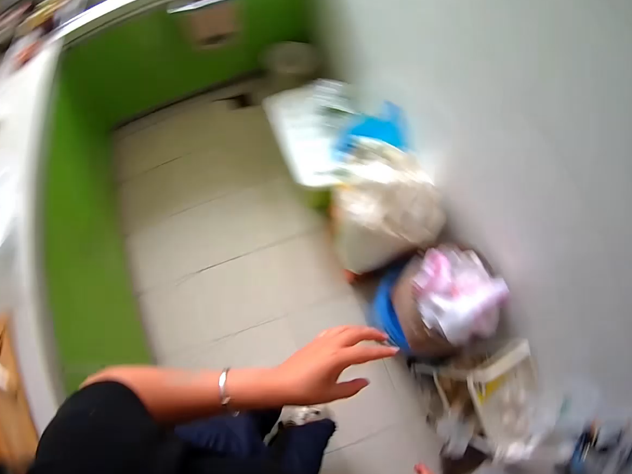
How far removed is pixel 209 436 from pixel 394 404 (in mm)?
935

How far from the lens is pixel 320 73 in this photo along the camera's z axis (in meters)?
1.396

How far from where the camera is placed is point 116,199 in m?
1.414

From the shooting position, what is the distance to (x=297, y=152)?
1184 millimetres

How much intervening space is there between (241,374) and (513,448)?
2.604 feet

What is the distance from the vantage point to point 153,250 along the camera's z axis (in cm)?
134.3

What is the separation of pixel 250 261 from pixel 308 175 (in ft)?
1.540

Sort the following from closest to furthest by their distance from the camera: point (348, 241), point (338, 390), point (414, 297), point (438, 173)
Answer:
point (338, 390) < point (414, 297) < point (438, 173) < point (348, 241)

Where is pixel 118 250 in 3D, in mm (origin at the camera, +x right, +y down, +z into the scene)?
(-883, 59, 1301)

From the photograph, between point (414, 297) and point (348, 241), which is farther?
point (348, 241)

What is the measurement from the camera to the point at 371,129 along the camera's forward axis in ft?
3.420

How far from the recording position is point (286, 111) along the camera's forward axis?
1.237 m

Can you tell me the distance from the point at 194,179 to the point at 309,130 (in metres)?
0.713

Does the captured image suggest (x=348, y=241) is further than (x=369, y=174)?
Yes

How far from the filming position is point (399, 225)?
0.841 metres

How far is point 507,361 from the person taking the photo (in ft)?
2.323

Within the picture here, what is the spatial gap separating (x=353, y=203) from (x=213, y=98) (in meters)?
1.309

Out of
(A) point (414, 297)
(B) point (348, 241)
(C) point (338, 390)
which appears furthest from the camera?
(B) point (348, 241)

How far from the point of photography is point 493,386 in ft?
2.305

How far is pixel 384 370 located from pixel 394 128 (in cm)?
88.6

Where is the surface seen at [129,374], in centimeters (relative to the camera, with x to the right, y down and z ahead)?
(-18.7, 13.9, 27.6)

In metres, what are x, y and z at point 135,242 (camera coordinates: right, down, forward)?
(-0.817, 0.025, 1.351)
